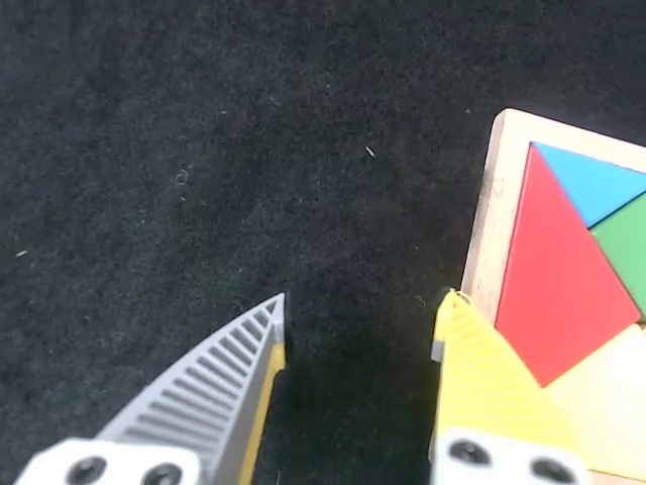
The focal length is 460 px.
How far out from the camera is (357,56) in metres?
0.165

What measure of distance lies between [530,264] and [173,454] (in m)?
0.125

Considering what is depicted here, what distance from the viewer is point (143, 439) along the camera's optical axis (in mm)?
82

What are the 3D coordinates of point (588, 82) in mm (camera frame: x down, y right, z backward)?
(-58, 104, -172)

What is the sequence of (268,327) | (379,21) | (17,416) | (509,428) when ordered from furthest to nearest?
1. (379,21)
2. (17,416)
3. (268,327)
4. (509,428)

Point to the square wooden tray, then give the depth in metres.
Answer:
(487, 221), 0.154 metres

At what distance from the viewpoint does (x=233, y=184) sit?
0.504ft

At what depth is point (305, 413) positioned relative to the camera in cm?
14.6

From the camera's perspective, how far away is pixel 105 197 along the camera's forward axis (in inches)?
5.87

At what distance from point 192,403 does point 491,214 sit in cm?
11.2

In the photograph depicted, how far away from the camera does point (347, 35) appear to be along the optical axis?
0.542 ft

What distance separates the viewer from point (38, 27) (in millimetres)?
154

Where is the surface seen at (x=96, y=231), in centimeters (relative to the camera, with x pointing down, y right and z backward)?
(-0.2, -6.9, -14.7)

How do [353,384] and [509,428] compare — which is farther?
[353,384]

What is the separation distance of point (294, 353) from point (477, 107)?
0.108 meters

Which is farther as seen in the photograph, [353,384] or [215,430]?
[353,384]

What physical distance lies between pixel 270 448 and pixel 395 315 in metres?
0.058

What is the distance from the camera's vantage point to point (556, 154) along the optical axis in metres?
0.159
